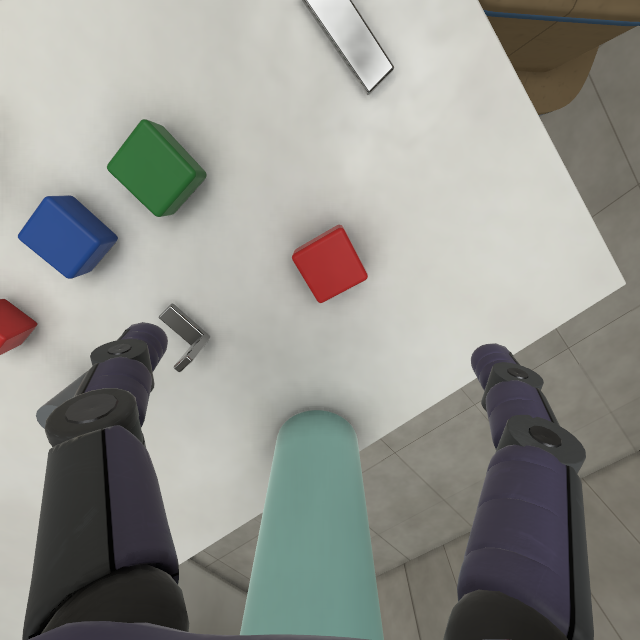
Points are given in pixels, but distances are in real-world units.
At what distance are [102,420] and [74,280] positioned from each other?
29.5cm

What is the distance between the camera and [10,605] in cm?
52.7

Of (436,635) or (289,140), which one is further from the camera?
(436,635)

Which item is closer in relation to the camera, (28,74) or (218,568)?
(28,74)

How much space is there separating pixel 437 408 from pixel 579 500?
4.936 feet

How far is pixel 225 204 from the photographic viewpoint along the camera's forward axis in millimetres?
269

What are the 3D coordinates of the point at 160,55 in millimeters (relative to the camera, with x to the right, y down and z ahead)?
(-118, -196, 229)

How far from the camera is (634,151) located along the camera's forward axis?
1018 mm

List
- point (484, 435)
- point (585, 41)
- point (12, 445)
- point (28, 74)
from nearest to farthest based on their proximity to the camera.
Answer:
point (28, 74)
point (12, 445)
point (585, 41)
point (484, 435)

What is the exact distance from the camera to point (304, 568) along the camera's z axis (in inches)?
8.05

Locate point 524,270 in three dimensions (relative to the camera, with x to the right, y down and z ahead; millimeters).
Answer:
(191, -46, 289)

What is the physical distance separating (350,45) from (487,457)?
1.799m

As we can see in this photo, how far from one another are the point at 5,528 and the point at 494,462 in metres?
0.674

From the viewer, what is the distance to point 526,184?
0.854 feet

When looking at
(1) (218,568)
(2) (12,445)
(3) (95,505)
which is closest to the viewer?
(3) (95,505)

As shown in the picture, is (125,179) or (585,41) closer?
(125,179)

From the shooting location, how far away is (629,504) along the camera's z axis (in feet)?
4.632

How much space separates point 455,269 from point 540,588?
0.895ft

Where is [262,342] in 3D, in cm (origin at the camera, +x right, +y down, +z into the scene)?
(-6.0, 2.3, 32.2)

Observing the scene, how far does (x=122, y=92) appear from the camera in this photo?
23.8cm

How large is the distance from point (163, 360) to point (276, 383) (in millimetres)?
123

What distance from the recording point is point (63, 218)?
0.247 m

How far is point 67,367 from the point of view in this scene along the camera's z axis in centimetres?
33.7
